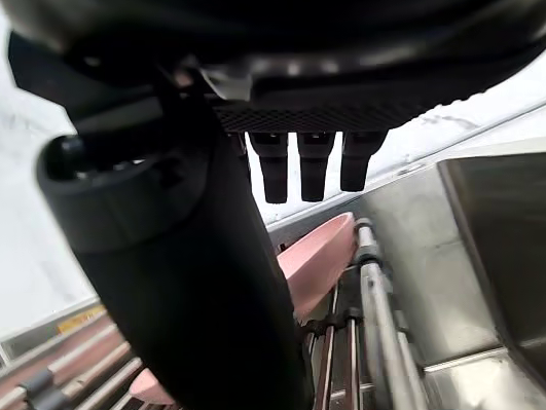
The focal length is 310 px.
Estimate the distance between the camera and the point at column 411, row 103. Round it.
6cm

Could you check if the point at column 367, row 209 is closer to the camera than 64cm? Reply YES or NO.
YES

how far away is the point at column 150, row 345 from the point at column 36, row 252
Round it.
72cm

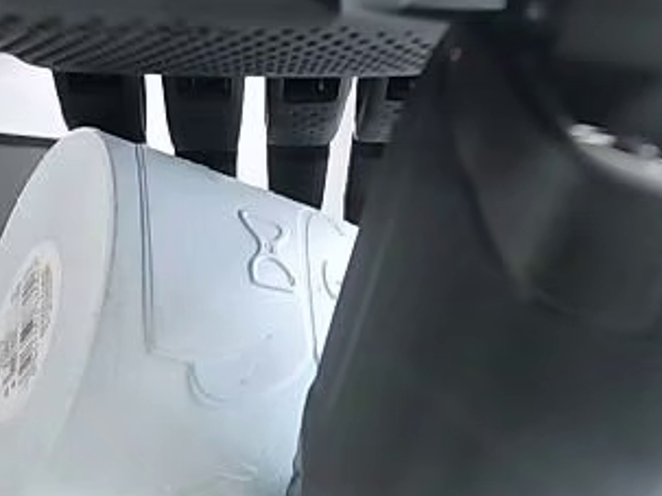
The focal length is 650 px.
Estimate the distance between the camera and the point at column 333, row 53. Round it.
7cm

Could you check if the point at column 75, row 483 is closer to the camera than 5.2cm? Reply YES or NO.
NO

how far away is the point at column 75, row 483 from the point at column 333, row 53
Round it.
7cm

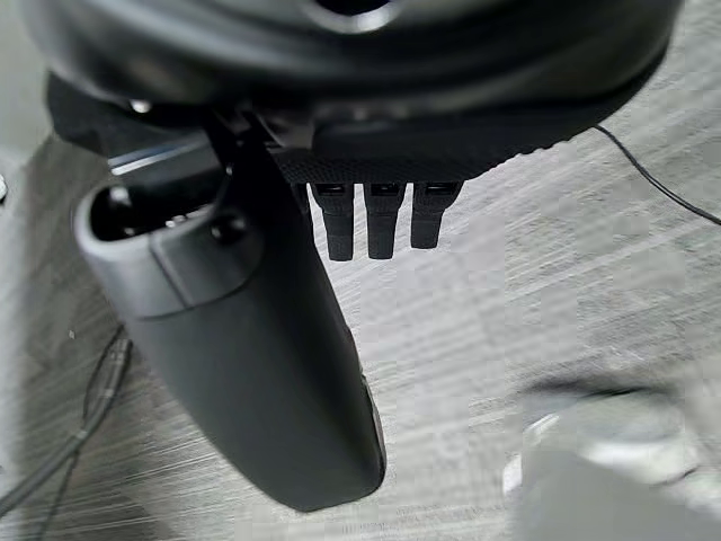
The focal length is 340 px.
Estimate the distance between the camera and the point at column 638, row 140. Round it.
53cm

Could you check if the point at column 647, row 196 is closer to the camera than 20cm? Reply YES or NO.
NO

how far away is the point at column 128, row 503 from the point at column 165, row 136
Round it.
139cm

